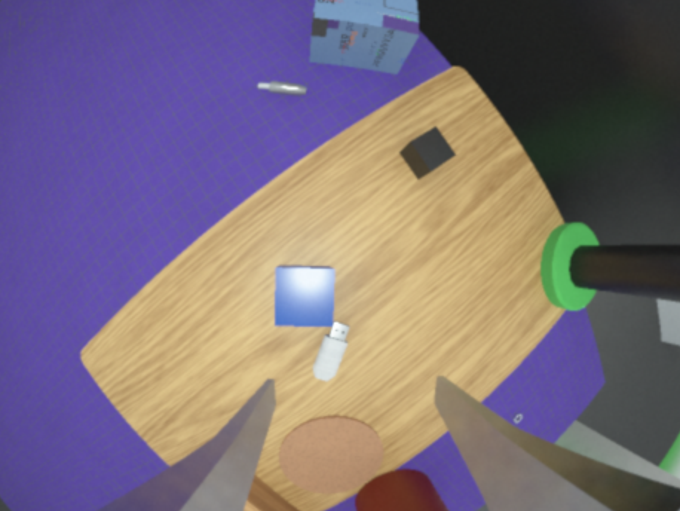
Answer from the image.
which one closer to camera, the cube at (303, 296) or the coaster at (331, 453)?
The cube.
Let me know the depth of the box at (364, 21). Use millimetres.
167 mm.
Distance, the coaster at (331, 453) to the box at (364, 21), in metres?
0.343 m.
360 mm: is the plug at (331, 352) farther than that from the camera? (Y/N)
N.
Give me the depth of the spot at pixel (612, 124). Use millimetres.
297 mm.
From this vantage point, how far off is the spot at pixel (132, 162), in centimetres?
20.5 cm.
